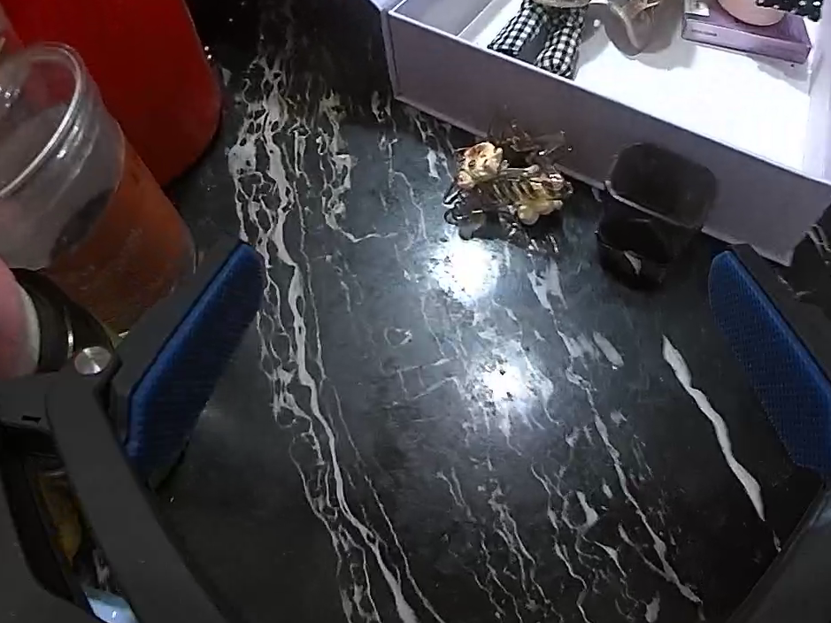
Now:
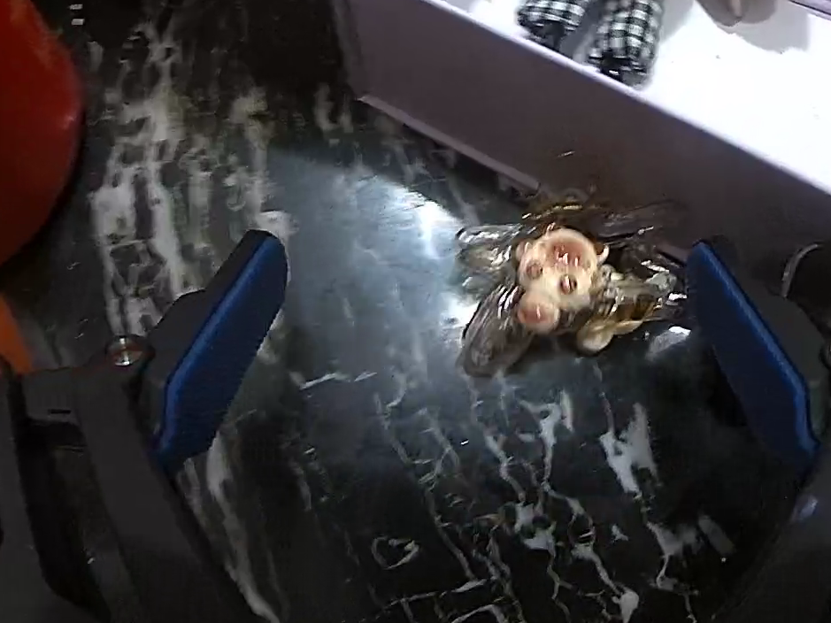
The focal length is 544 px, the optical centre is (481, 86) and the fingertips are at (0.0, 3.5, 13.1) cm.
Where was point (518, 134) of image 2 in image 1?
[488, 111]
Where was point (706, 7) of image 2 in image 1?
[618, 45]
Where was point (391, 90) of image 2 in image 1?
[414, 91]
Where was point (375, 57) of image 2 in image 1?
[405, 71]
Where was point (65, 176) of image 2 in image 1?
[209, 140]
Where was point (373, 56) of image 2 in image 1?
[404, 70]
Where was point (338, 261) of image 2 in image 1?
[380, 178]
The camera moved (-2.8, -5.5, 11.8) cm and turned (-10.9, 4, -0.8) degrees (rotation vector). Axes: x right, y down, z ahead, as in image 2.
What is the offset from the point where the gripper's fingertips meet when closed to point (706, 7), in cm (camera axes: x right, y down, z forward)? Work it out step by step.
Match in image 1: (618, 45)
Lens distortion: too large to triangulate
Depth by eye ~ 20.3 cm
Right of the camera ~ 9.0 cm
Down from the camera ~ -3.2 cm
Offset = (right, down, depth) - fingertips = (9.0, -3.2, 20.3) - (0.0, 3.5, 13.1) = (9.0, -6.7, 7.2) cm
Between the fingers? no
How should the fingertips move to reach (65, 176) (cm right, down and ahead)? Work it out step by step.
Match in image 1: (209, 140)
Lens distortion: too large to triangulate
Depth by eye ~ 14.0 cm
Right of the camera ~ -13.8 cm
Down from the camera ~ 3.0 cm
Offset = (right, down, depth) - fingertips = (-13.8, 3.0, 14.0) - (0.0, 3.5, 13.1) = (-13.8, -0.5, 0.9) cm
Between the fingers? no
